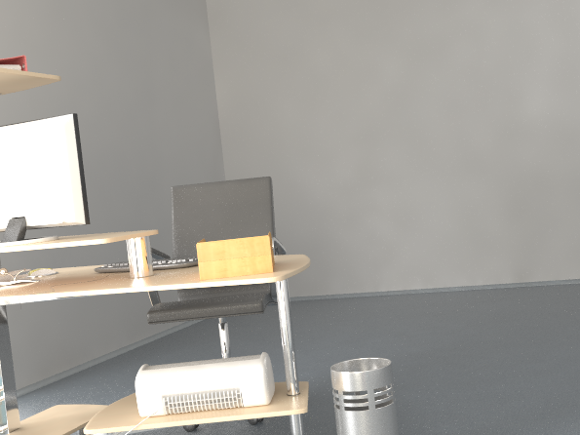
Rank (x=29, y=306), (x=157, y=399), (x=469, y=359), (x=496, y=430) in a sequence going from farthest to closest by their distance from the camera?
(x=29, y=306)
(x=469, y=359)
(x=496, y=430)
(x=157, y=399)

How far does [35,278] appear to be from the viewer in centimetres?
350

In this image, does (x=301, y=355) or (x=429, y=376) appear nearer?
(x=429, y=376)

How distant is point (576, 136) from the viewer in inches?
258

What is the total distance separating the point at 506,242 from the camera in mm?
6793

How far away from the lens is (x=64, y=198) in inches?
117

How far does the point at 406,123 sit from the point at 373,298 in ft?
4.78

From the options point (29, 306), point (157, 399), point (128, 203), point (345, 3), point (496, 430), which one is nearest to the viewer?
point (157, 399)

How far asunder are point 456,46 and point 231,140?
82.7 inches

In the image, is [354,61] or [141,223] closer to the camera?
[141,223]

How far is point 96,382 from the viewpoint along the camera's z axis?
4.97 meters

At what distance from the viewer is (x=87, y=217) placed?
2984 millimetres

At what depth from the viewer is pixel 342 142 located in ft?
23.7

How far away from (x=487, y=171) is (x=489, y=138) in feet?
0.87

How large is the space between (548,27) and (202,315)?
4.22m

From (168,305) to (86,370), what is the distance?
1.95 metres

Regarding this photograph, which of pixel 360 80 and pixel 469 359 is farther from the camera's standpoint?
pixel 360 80

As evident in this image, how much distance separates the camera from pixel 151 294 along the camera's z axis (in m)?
3.82

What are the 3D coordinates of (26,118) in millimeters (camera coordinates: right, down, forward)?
(-1521, -575, 5164)

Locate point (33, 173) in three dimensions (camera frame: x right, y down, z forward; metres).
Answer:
(-0.87, -0.15, 3.02)

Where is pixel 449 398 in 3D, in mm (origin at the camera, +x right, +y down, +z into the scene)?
(696, 788, 3723)

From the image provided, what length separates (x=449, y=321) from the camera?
559cm

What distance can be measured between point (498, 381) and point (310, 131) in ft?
12.4
